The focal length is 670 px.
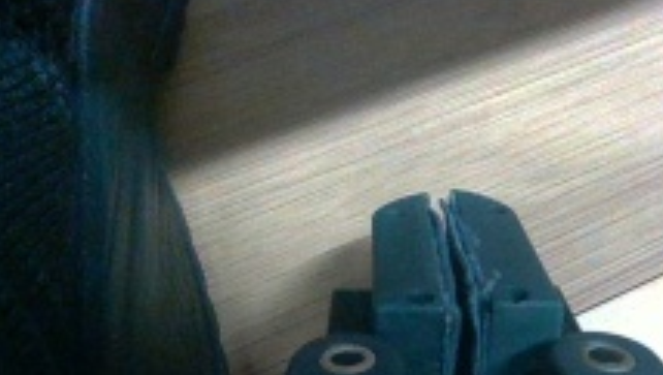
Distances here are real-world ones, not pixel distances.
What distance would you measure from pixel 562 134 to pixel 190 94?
7.8 cm

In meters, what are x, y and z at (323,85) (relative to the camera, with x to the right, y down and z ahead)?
(-0.001, -0.021, 0.145)

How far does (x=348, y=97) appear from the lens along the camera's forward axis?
0.466 ft

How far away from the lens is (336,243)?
4.77 inches

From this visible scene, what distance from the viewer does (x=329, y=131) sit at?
0.450 feet

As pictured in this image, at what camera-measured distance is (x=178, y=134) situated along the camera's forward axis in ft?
0.461

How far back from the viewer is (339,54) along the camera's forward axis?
0.491 ft

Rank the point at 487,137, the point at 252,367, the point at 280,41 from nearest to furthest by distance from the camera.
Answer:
the point at 252,367 < the point at 487,137 < the point at 280,41

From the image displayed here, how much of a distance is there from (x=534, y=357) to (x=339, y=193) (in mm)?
62

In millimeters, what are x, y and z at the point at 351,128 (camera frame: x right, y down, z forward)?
(4, -12, 137)

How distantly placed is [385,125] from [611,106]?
4.6cm

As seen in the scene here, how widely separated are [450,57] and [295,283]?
0.062 m

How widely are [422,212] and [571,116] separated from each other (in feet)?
0.181

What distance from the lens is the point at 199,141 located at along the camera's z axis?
0.457 feet

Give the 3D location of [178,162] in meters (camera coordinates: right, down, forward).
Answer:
(-0.030, -0.005, 0.136)

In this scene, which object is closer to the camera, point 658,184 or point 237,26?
point 658,184

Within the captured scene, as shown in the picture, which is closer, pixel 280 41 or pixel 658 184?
pixel 658 184

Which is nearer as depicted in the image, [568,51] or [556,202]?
[556,202]

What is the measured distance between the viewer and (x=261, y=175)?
13.2cm

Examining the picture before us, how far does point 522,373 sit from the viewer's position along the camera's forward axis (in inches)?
2.85

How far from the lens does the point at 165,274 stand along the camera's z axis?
3.79 inches

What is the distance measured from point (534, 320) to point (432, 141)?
66 mm

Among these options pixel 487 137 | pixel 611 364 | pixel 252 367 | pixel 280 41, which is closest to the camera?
pixel 611 364
